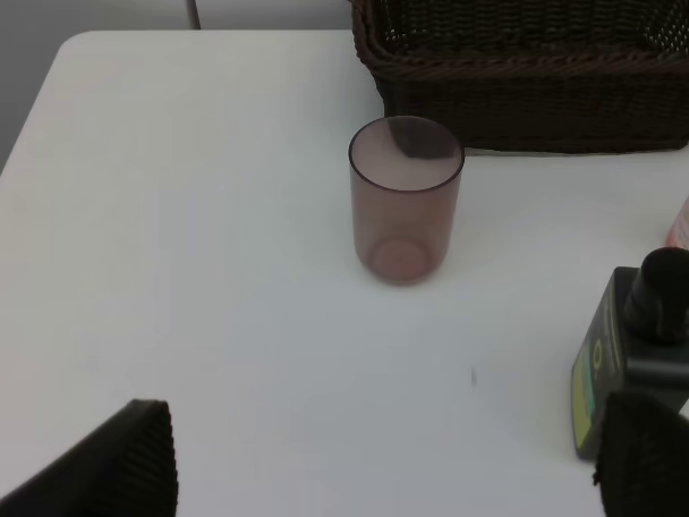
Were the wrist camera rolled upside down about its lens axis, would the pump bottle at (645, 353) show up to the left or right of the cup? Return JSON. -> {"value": "left"}
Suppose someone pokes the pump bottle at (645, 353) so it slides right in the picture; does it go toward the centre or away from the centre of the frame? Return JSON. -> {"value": "away from the centre"}
